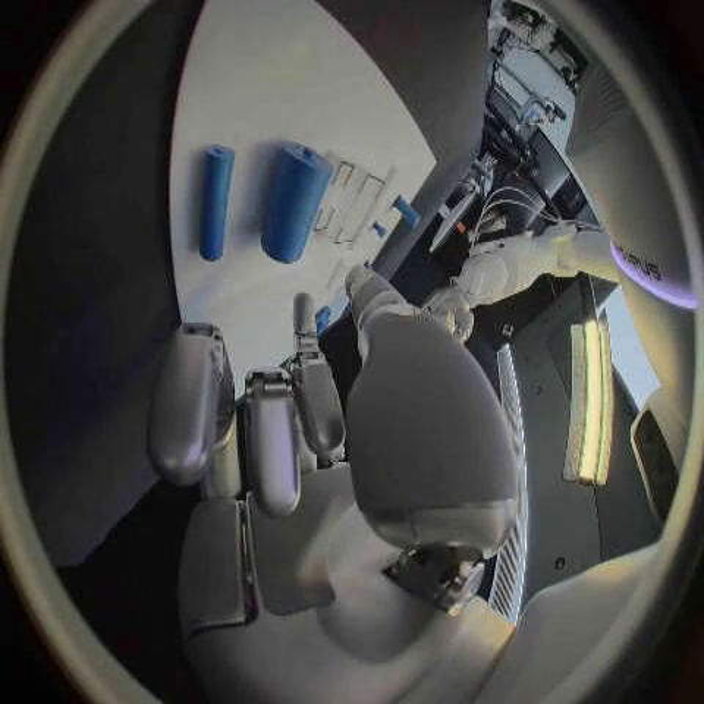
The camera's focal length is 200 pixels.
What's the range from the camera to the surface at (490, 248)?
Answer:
36 centimeters
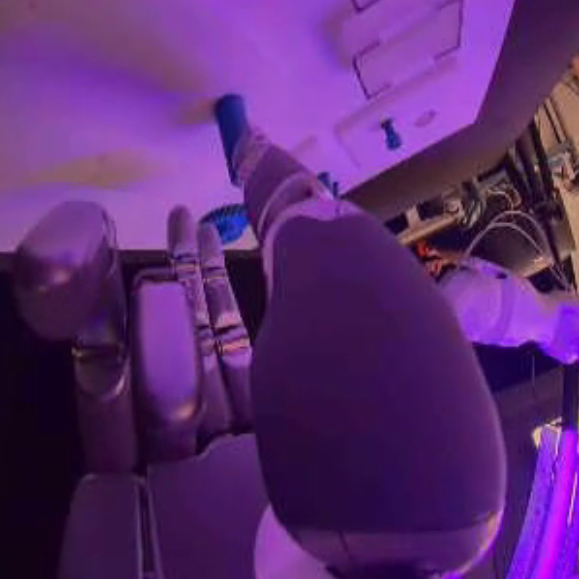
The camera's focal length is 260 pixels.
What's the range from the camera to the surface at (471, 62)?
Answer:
16 centimeters
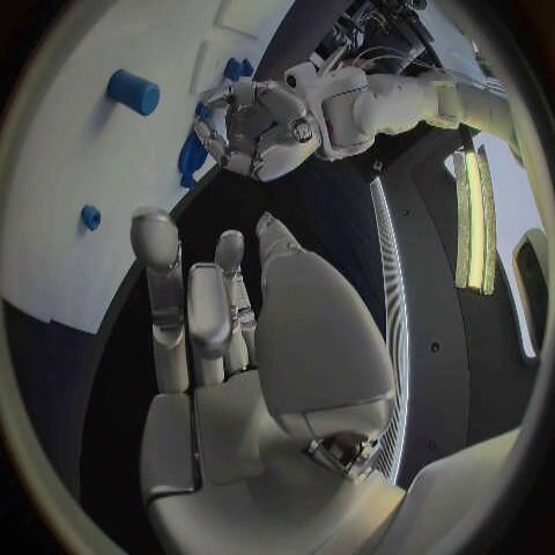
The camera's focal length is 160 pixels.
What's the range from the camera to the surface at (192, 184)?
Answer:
22 centimeters
